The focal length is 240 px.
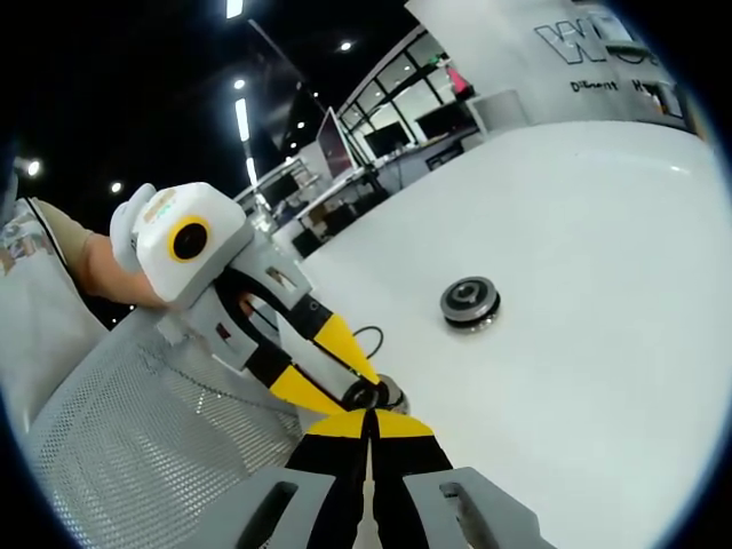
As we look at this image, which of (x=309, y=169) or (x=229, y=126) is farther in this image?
(x=309, y=169)

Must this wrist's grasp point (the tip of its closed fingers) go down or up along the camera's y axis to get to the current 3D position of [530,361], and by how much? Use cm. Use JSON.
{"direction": "up", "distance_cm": 2.1}

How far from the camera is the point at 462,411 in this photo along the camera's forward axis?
116 mm

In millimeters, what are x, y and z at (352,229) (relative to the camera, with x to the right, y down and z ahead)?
(-39, -155, 596)

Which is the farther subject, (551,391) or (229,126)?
(229,126)

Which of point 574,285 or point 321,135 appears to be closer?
point 574,285

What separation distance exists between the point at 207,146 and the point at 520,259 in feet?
12.643

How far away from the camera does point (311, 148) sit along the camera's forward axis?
4.210 m

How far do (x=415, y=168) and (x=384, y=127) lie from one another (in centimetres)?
82.0

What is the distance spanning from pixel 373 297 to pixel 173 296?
0.676ft

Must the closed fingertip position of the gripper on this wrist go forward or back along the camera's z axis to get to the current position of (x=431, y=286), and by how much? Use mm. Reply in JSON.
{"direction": "forward", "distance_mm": 101}

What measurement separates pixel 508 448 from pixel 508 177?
16.78 inches

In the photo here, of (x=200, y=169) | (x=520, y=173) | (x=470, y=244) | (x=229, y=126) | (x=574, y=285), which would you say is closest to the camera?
(x=574, y=285)

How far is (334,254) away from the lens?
493mm

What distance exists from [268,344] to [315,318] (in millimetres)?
33

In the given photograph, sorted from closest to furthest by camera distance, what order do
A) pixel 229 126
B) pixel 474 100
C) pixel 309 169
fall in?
pixel 474 100 → pixel 229 126 → pixel 309 169

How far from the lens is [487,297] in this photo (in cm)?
14.7

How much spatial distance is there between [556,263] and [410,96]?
13.217 ft

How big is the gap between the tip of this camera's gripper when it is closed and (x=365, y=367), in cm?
2.2

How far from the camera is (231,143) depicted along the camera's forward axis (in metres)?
2.763

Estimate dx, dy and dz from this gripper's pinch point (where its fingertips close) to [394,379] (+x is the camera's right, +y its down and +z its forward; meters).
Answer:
(0.014, 0.000, 0.036)

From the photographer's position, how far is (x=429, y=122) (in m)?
2.548

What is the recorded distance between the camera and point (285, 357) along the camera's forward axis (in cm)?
13.2

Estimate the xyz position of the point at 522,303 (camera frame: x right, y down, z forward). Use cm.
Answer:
(10.9, 0.9, 14.8)

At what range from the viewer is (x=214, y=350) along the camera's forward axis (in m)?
0.120

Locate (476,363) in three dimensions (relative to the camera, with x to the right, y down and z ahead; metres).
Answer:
(0.067, 0.045, 0.136)

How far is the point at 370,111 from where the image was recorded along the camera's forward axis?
352.9cm
